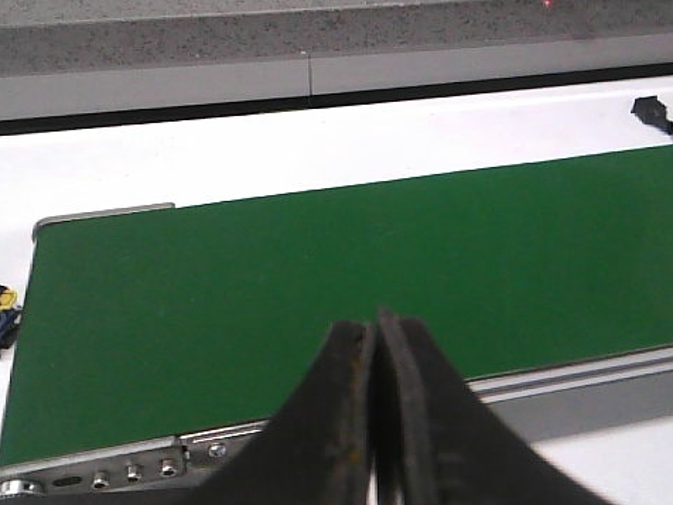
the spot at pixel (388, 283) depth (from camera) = 0.376m
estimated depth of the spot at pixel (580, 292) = 0.368m
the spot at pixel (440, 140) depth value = 0.569m
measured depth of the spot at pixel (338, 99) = 0.616m
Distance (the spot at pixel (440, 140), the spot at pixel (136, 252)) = 0.279m
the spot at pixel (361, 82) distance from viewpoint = 0.598m
